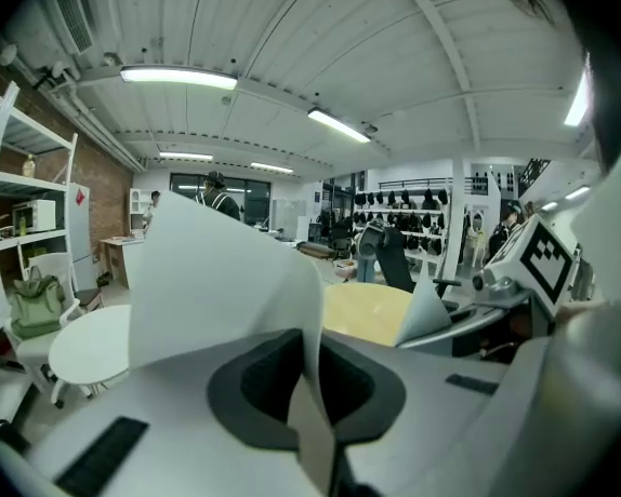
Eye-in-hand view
Prompt: How far does the surface at (378,136) lie from the point of view of this shot?
Response: 281 cm.

Prompt: how far away is the surface at (225,147) from the camera in this shot
Response: 301 cm.

Prompt: Where along the depth axis is the surface at (277,211), counting from the camera?
Response: 553 cm.

Prompt: Need depth of the surface at (279,150) from the camera.
Response: 377 cm.

Prompt: For this image, determine the depth of the surface at (193,135).
Response: 252 cm.

Prompt: Where along the depth axis is the surface at (431,190), counting from the camera?
Response: 243 cm.

Prompt: how far the surface at (430,258) from the surface at (193,135)
Response: 525 cm.

Prompt: Need depth of the surface at (430,258) from the camera.
Response: 256 cm.

